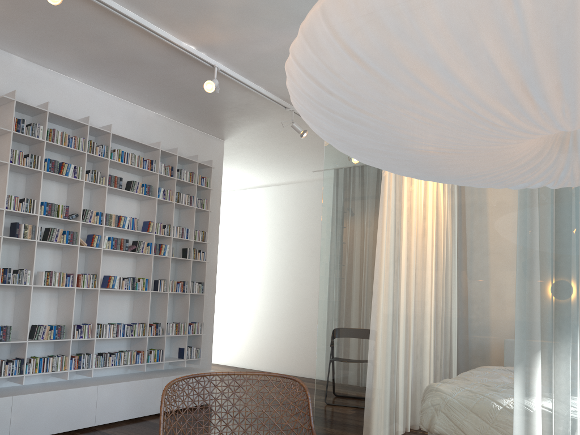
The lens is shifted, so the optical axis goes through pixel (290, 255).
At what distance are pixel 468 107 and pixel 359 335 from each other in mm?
1963

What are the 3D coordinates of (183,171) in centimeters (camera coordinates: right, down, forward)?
(-102, -80, 482)

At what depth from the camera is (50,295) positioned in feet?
13.0

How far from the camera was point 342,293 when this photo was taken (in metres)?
2.92

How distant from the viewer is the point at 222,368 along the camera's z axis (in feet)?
24.3

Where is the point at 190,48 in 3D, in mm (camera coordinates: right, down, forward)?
(-700, -1443, 3505)

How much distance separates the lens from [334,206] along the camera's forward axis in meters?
3.02

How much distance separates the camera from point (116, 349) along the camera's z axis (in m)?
4.43

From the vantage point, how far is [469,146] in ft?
4.03

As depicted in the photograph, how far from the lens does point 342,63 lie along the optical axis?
1024mm

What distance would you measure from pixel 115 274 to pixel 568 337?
3.55m

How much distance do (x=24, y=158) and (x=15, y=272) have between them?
32.3 inches

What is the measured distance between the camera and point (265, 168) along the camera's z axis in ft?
22.0

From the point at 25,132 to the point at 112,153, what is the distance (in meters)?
0.71

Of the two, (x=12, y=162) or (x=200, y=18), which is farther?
(x=12, y=162)

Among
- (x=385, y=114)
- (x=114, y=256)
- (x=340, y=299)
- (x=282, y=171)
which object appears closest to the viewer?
(x=385, y=114)

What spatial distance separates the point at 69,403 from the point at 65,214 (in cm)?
141

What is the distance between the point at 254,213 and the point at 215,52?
13.9ft

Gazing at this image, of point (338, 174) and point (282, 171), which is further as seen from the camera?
point (282, 171)

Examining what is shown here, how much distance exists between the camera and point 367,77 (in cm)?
102

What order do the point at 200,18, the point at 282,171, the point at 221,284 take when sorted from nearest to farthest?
the point at 200,18, the point at 282,171, the point at 221,284

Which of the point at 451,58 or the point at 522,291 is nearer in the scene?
the point at 451,58

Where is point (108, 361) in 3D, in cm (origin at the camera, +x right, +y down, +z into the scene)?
(-150, 88, 413)
